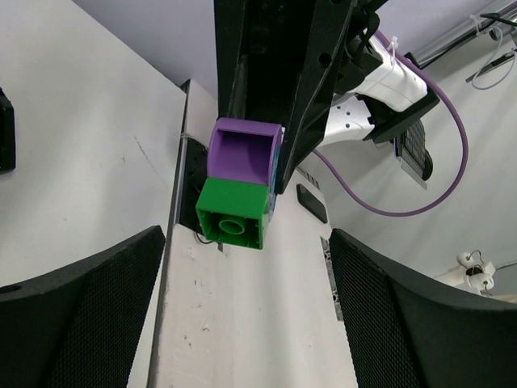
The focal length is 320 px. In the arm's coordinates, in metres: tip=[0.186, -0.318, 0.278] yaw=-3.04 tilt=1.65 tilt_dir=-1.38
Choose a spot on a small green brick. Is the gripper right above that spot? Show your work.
Small green brick: at (232, 208)
Going straight down, the gripper lands at: (244, 233)
Error right in the image ~ -0.014 m
Error up in the image ~ 0.004 m
Image right, in the arm's axes = (cos(yaw), sin(yaw)) = (cos(-3.04), sin(-3.04)) = (-0.995, -0.101)
Image up, in the arm's axes = (-sin(yaw), cos(yaw)) = (0.101, -0.995)
Move = error right * image right + error up * image up = -0.014 * (-0.995, -0.101) + 0.004 * (0.101, -0.995) = (0.014, -0.003) m
New position = tip + move = (0.186, -0.318) + (0.014, -0.003) = (0.200, -0.321) m
Length of the move = sqrt(0.014**2 + (-0.003)**2) = 0.014 m
Lined up (within 0.02 m)? 0.014 < 0.02, so yes
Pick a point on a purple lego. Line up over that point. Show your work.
Purple lego: at (243, 145)
Going straight down, the gripper lands at: (244, 233)
Error right in the image ~ -0.021 m
Error up in the image ~ 0.033 m
Image right, in the arm's axes = (cos(yaw), sin(yaw)) = (cos(-3.04), sin(-3.04)) = (-0.995, -0.101)
Image up, in the arm's axes = (-sin(yaw), cos(yaw)) = (0.101, -0.995)
Move = error right * image right + error up * image up = -0.021 * (-0.995, -0.101) + 0.033 * (0.101, -0.995) = (0.024, -0.031) m
New position = tip + move = (0.186, -0.318) + (0.024, -0.031) = (0.210, -0.349) m
Length of the move = sqrt(0.024**2 + (-0.031)**2) = 0.039 m
Lined up before the move (within 0.02 m)? 0.039 >= 0.02, so no
